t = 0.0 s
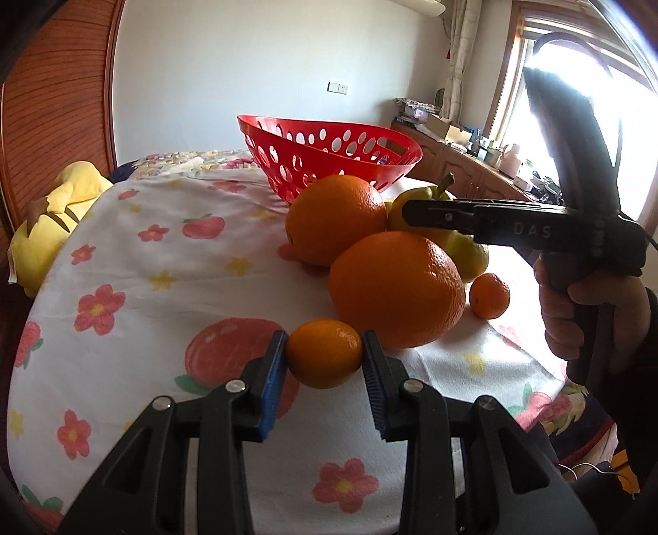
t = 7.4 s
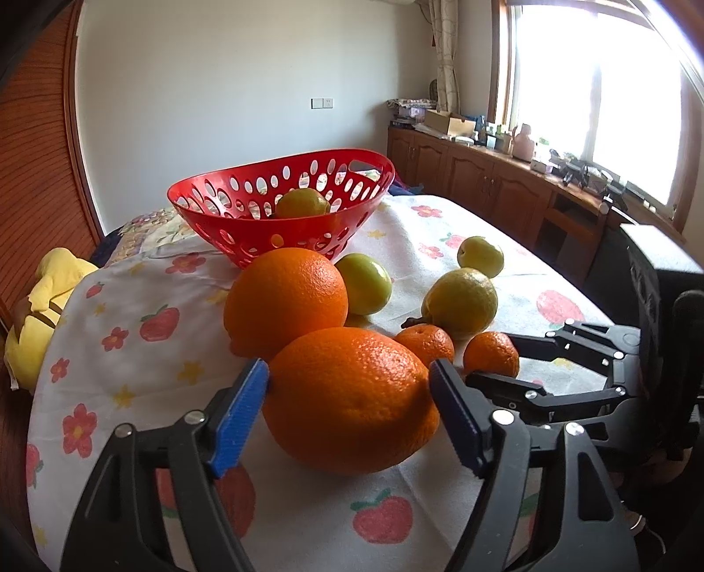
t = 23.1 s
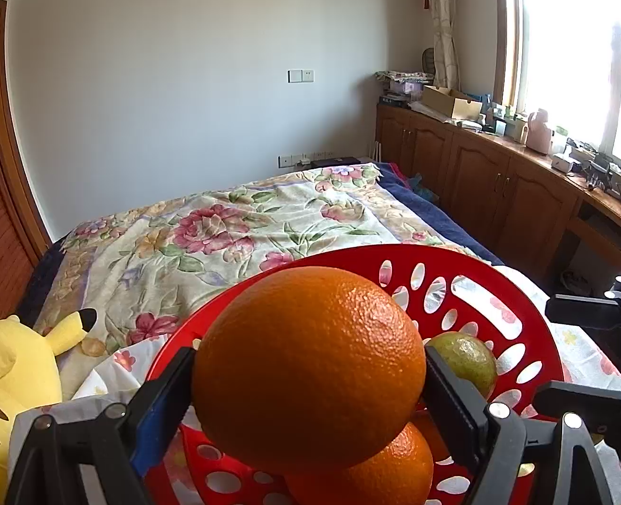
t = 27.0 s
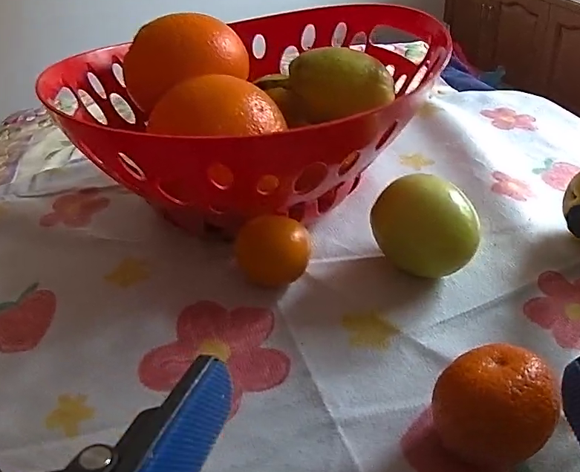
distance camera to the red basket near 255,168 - 7.1 inches
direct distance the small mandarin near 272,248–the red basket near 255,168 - 1.8 inches
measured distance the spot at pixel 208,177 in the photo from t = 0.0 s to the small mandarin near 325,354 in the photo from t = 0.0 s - 13.7 inches
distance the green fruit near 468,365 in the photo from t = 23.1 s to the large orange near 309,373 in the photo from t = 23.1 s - 4.9 inches
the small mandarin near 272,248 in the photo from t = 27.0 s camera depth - 8.4 inches
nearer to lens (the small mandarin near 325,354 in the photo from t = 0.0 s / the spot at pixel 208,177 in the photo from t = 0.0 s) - The small mandarin near 325,354 in the photo from t = 0.0 s
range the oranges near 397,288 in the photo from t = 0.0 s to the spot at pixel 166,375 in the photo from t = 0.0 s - 5.9 inches
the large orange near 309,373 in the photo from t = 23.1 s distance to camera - 2.8 inches
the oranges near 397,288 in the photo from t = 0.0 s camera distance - 5.2 inches
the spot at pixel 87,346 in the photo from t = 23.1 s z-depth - 20.0 inches
